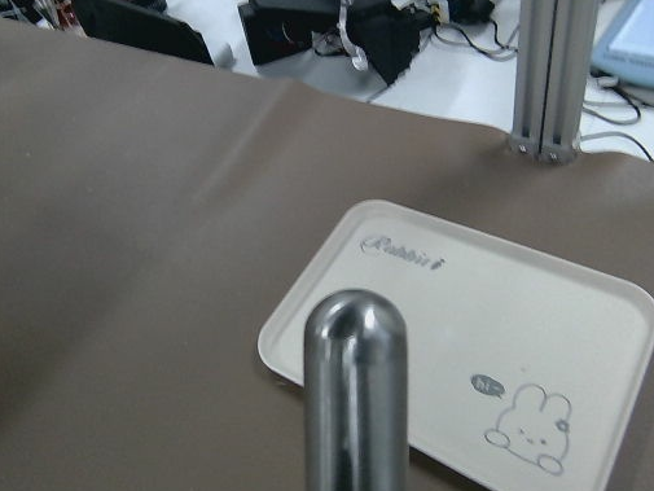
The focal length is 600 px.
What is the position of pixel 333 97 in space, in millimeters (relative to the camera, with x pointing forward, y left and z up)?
(798, -9, 198)

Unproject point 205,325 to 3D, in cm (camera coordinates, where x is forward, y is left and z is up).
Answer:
(60.3, 12.3, -8.1)

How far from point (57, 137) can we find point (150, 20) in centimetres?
25.5

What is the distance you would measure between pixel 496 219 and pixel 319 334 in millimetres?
532

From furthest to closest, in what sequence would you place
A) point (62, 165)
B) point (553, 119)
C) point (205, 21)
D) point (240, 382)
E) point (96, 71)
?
point (205, 21), point (96, 71), point (62, 165), point (553, 119), point (240, 382)

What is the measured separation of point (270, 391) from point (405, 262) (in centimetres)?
18.5

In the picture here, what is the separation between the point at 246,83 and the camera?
85.4 cm

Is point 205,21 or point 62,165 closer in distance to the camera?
point 62,165

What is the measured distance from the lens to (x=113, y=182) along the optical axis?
30.38 inches

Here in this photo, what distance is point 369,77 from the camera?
991 mm

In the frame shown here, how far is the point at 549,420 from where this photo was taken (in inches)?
19.10

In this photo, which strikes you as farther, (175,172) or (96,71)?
(96,71)

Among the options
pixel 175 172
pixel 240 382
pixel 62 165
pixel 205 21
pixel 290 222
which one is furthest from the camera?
pixel 205 21

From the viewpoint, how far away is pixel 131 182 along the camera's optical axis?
76.5cm

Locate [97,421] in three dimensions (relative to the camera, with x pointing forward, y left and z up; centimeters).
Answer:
(55.6, 21.4, -16.4)

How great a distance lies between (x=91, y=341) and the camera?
0.616 meters

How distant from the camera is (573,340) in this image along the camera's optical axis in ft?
1.720

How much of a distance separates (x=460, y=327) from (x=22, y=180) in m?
0.621

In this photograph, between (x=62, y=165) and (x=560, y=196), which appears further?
(x=62, y=165)

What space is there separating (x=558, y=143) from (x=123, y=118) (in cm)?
58.9

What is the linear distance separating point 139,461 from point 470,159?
1.510ft

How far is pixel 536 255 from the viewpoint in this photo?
57.9 centimetres

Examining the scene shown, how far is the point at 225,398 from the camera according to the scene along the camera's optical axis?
548 millimetres
